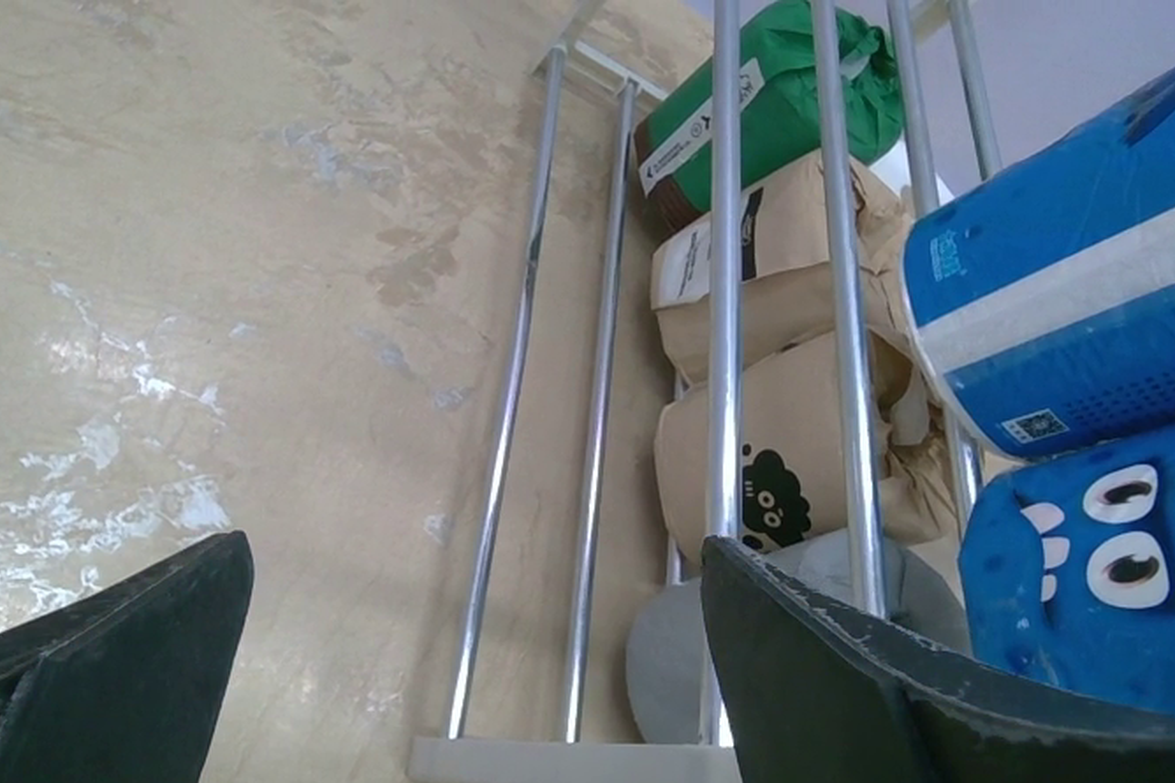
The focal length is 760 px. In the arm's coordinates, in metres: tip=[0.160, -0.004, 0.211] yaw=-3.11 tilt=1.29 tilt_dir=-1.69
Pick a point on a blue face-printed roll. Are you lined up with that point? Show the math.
Blue face-printed roll: at (1105, 544)
Where the gripper would land, going straight down: (261, 660)
Offset right in the image ≈ 0.182 m
Offset up in the image ≈ 0.018 m
Image right, in the arm's axes = (cos(yaw), sin(yaw)) = (cos(-3.11), sin(-3.11)) = (-1.000, -0.032)
Image up, in the arm's axes = (-sin(yaw), cos(yaw)) = (0.032, -1.000)
Move = offset right · image right + offset up · image up = 0.182 · (-1.000, -0.032) + 0.018 · (0.032, -1.000) = (-0.181, -0.024) m
Goal = tip + move = (0.160, -0.004) + (-0.181, -0.024) = (-0.021, -0.028) m
Length of the move = √((-0.181)² + (-0.024)²) = 0.183 m
Lined up (within 0.02 m)? 0.183 ≥ 0.02, so no
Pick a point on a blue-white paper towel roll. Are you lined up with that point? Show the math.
Blue-white paper towel roll: at (1079, 268)
Where the gripper would land, going straight down: (261, 660)
Offset right in the image ≈ 0.179 m
Offset up in the image ≈ 0.099 m
Image right, in the arm's axes = (cos(yaw), sin(yaw)) = (cos(-3.11), sin(-3.11)) = (-1.000, -0.032)
Image up, in the arm's axes = (-sin(yaw), cos(yaw)) = (0.032, -1.000)
Move = offset right · image right + offset up · image up = 0.179 · (-1.000, -0.032) + 0.099 · (0.032, -1.000) = (-0.176, -0.105) m
Goal = tip + move = (0.160, -0.004) + (-0.176, -0.105) = (-0.016, -0.109) m
Length of the move = √((-0.176)² + (-0.105)²) = 0.205 m
Lined up (within 0.02 m)? 0.205 ≥ 0.02, so no
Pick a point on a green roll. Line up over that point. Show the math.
Green roll: at (778, 124)
Where the gripper would land, going straight down: (261, 660)
Offset right in the image ≈ 0.206 m
Offset up in the image ≈ 0.275 m
Image right, in the arm's axes = (cos(yaw), sin(yaw)) = (cos(-3.11), sin(-3.11)) = (-1.000, -0.032)
Image up, in the arm's axes = (-sin(yaw), cos(yaw)) = (0.032, -1.000)
Move = offset right · image right + offset up · image up = 0.206 · (-1.000, -0.032) + 0.275 · (0.032, -1.000) = (-0.197, -0.282) m
Goal = tip + move = (0.160, -0.004) + (-0.197, -0.282) = (-0.037, -0.286) m
Length of the move = √((-0.197)² + (-0.282)²) = 0.344 m
Already lined up (within 0.02 m)? 0.344 ≥ 0.02, so no
